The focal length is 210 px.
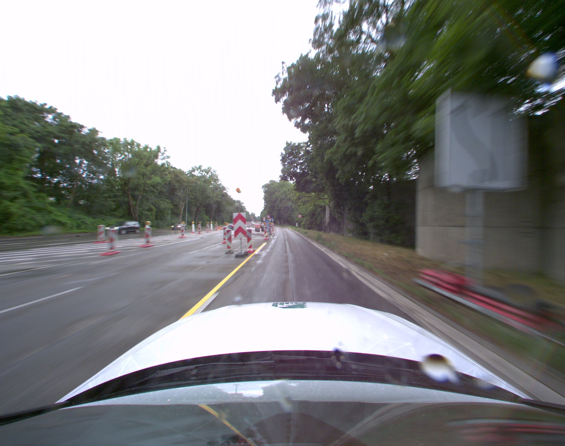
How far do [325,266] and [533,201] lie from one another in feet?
19.4

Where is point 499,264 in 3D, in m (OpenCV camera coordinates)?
(6.11, 1.20, 6.05)

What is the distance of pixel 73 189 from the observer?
87.0ft

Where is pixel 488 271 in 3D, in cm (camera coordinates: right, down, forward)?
(539, 130, 563)

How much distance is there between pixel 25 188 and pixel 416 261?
108 ft

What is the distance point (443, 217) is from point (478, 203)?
3.49 feet

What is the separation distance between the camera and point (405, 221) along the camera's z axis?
12692mm

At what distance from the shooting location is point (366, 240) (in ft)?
50.7

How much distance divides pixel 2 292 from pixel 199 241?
13296mm

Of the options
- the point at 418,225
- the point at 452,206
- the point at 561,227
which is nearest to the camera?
the point at 561,227

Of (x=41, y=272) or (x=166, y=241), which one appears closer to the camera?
(x=41, y=272)

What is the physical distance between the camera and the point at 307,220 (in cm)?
4308

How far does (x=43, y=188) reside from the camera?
26.2m

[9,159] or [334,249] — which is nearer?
[334,249]

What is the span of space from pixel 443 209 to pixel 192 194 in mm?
61619

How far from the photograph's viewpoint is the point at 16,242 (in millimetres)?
16431

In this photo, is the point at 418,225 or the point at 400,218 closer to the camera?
the point at 418,225

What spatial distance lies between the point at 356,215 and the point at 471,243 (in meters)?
11.0

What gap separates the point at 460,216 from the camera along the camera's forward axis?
6.84 m

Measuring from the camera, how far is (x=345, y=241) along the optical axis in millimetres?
13364

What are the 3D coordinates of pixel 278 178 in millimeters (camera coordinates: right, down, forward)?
(-1006, -5578, 27811)

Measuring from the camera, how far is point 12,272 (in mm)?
6599

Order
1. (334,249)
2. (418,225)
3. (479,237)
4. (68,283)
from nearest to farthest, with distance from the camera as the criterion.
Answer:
(68,283) < (479,237) < (418,225) < (334,249)
